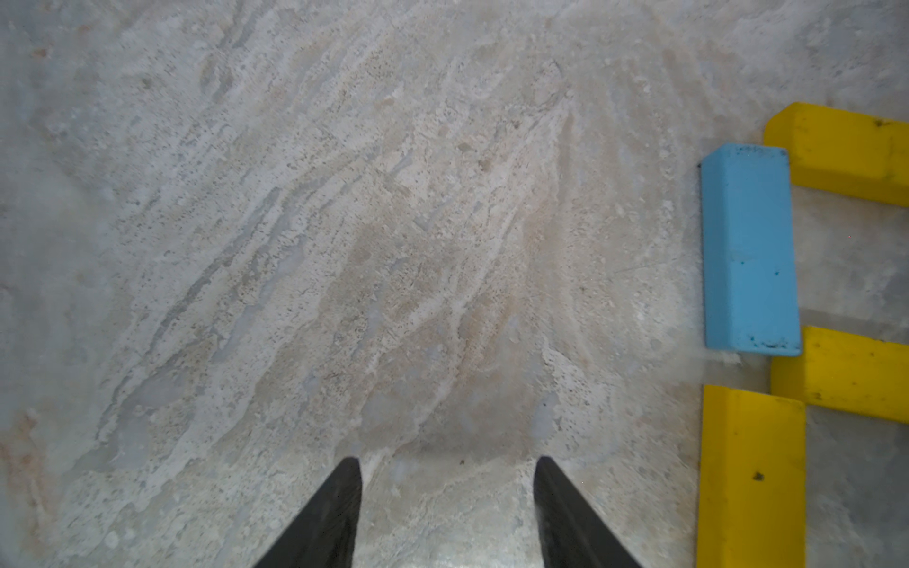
The in-plane displacement between the gripper axis and the light blue block at <746, 206> amounts to 131 millimetres to the right and 55 millimetres up.
Aligning the TCP with the yellow bar at <753, 434> requires a shift to the right.
Centering the claw on the yellow top block at <819, 379> means moving it 149 millimetres to the right and 0 millimetres up.
Ignoring sideways offset, the yellow top block at <819, 379> is ahead of the fingertips along the tool axis by 36 millimetres.
The z-distance from the camera to the yellow bar at <753, 434> is 125 millimetres.
